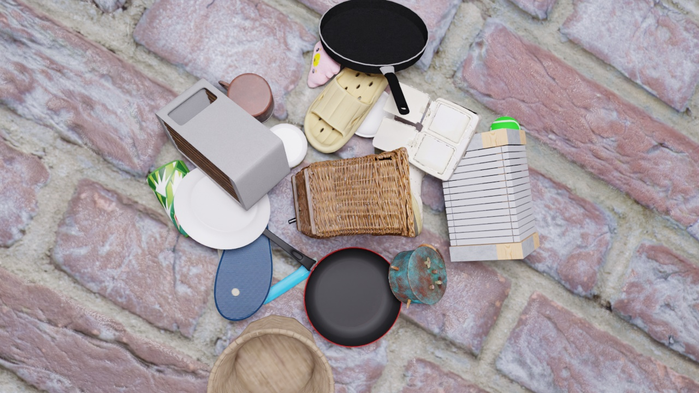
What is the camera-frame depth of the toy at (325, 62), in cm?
105.6
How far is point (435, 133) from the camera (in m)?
0.94
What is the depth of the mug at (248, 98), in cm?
102.6
